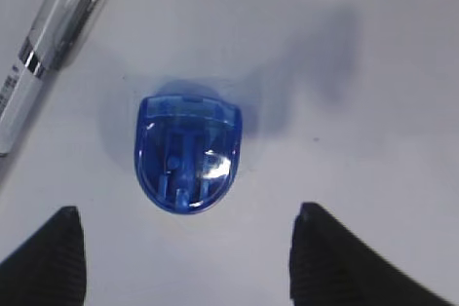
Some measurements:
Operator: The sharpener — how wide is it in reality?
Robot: 36 mm.
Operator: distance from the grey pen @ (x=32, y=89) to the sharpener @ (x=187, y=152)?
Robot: 58 mm.
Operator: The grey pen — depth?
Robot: 167 mm.
